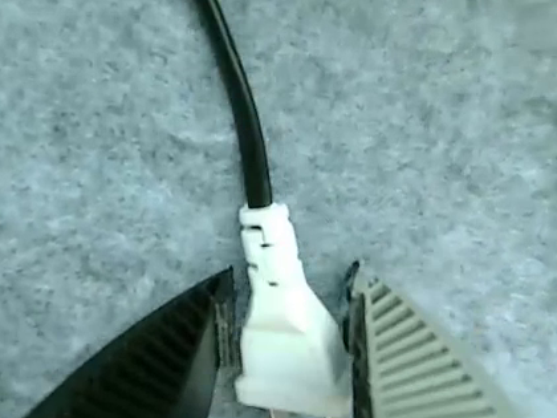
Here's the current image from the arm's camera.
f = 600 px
**Question:** I need to know if point (190,312) is closer than 20 centimetres to the camera.
**Answer:** Yes.

**Question:** what is distance of the white two-prong plug at pixel (291,345) to the camera
Give it in cm.
**Answer:** 12.1

**Question:** how far behind point (431,61), depth-wise, is point (536,343) in cm?
**Answer:** 2.5

**Question:** Please identify which of point (227,316) and point (96,374) is nearest the camera.
**Answer:** point (96,374)

**Question:** How distant is point (190,312) from the white two-prong plug at pixel (291,345) in cm?
**Answer:** 2.2

**Question:** how far away is point (141,354) from the camera in this shot
Give it in cm.
**Answer:** 10.3

